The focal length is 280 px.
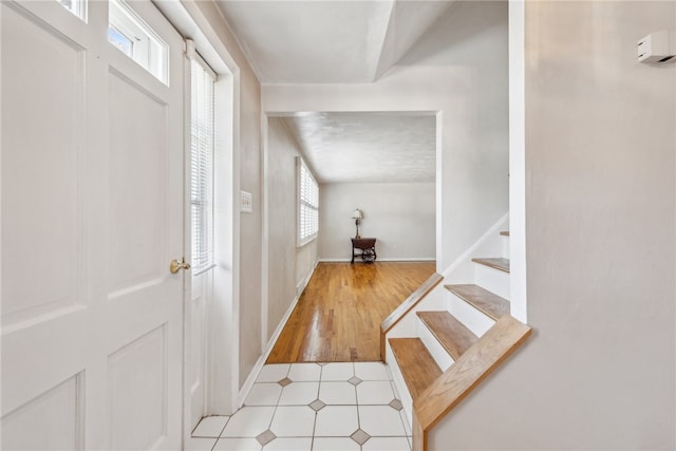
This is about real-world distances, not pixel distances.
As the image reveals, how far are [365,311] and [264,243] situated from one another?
1829mm

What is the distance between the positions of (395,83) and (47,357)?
7.17ft

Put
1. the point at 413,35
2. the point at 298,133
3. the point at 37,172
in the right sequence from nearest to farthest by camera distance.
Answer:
1. the point at 37,172
2. the point at 413,35
3. the point at 298,133

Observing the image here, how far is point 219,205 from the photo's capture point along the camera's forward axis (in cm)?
150

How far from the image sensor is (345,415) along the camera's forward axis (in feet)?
4.99

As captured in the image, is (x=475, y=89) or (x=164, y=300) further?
(x=475, y=89)

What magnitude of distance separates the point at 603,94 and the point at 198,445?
2258mm

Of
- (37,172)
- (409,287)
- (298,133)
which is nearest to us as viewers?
(37,172)

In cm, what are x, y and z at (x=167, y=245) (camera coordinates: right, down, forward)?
(-65, 8, 106)

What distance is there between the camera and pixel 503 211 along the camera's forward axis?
2068 mm

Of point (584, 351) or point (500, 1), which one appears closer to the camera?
point (584, 351)

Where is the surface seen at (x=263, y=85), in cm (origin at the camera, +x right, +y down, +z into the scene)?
(-54, -103, 202)

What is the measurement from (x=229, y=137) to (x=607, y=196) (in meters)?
1.68

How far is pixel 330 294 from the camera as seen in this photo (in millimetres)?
4266

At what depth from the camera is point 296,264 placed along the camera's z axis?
3859 millimetres

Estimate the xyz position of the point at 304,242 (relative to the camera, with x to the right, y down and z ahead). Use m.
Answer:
(-0.57, 0.29, 4.71)

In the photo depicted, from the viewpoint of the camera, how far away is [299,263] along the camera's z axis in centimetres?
417

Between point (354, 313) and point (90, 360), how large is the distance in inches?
110

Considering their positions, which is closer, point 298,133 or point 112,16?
point 112,16

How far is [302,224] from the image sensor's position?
460cm

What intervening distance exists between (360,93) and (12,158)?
1.86 meters

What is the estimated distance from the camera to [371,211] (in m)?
7.90

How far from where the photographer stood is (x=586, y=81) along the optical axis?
101cm
